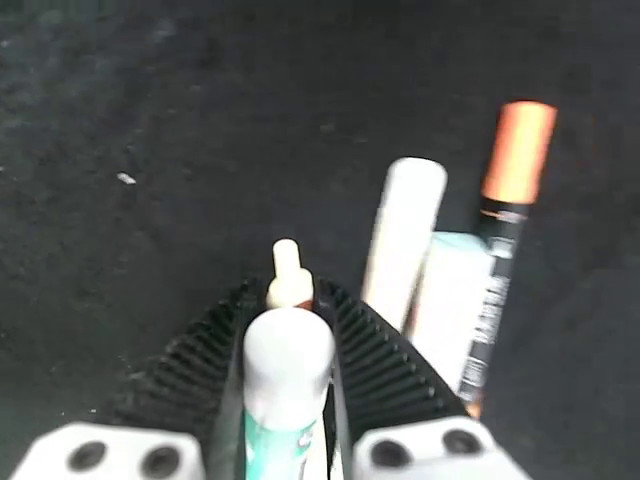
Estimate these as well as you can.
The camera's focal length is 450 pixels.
the orange-capped pen located at (510,190) → the white stick located at (406,225) length - 3.2 centimetres.
the point at (441,83) distance from viewpoint - 12.6 centimetres.
straight-line distance the pale teal block located at (447,300) to the point at (153,306) - 9.8 centimetres.
